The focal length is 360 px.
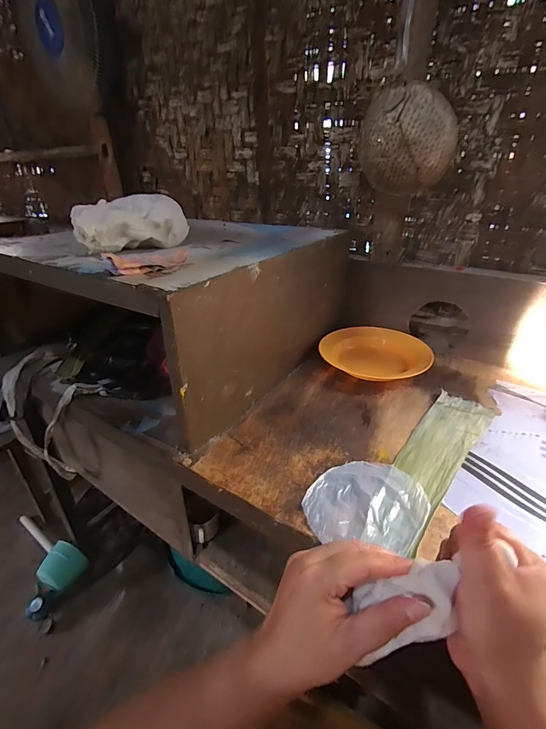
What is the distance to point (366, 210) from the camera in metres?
0.936

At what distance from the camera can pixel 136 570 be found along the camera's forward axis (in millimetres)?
1126

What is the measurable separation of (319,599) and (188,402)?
0.306 meters

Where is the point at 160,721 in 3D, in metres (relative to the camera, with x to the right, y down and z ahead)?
(-0.079, 0.251, 0.252)

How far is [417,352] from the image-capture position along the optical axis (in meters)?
0.719

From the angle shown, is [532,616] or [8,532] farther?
[8,532]

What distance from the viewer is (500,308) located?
2.280ft

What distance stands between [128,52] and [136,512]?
50.06 inches

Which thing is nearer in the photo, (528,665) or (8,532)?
(528,665)

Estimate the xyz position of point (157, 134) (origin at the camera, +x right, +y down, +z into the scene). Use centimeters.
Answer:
(-37.6, -74.9, 116.2)

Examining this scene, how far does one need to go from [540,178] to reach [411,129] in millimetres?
315

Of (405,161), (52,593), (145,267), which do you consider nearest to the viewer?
(145,267)

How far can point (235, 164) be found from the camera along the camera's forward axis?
106.7 centimetres

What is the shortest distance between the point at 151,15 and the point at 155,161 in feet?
1.196

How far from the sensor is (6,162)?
1664 millimetres

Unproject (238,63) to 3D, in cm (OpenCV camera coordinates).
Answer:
(-8.8, -77.7, 92.4)

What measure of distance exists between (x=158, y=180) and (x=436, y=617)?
1.408m

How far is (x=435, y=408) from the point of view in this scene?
602mm

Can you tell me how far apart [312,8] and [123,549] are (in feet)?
5.099

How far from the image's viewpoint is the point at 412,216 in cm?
89.2

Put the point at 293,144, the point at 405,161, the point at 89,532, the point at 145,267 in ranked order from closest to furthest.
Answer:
the point at 145,267 → the point at 405,161 → the point at 293,144 → the point at 89,532

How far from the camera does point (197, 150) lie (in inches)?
43.63

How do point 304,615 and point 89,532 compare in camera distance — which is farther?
point 89,532
